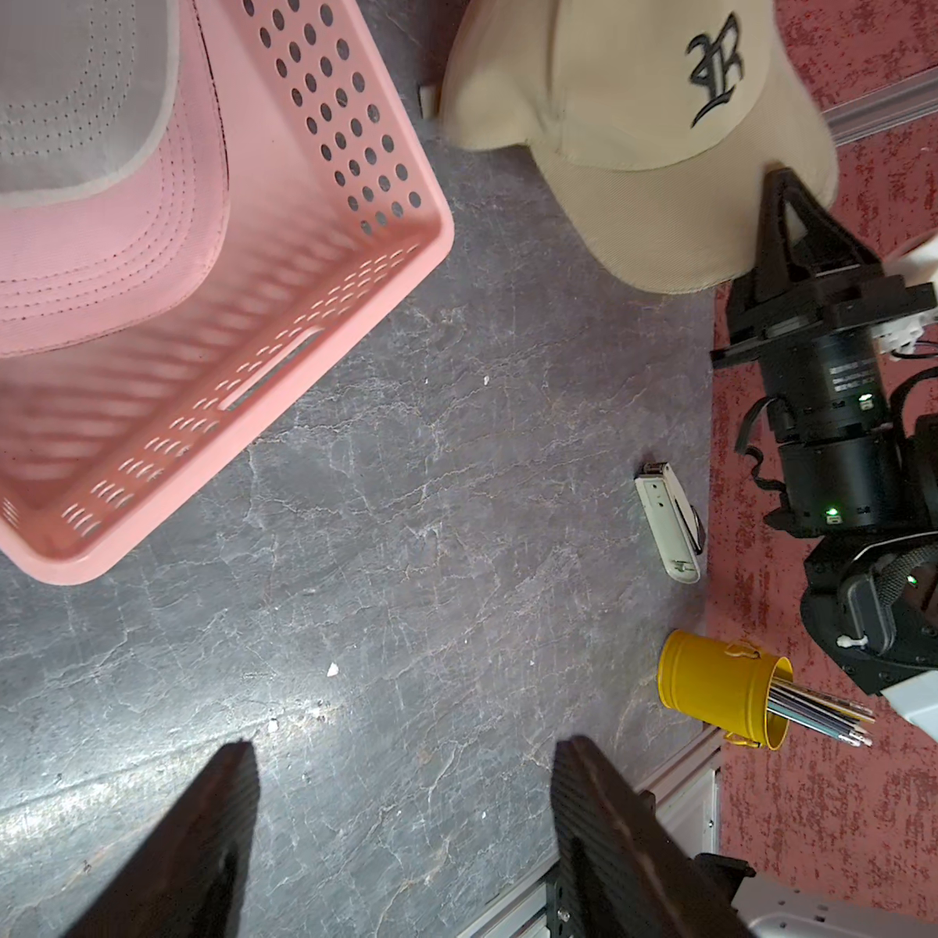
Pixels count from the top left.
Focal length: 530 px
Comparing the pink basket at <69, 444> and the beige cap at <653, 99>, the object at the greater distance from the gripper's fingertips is the beige cap.
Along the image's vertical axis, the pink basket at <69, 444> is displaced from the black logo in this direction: down.
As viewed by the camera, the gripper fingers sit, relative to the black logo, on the left.
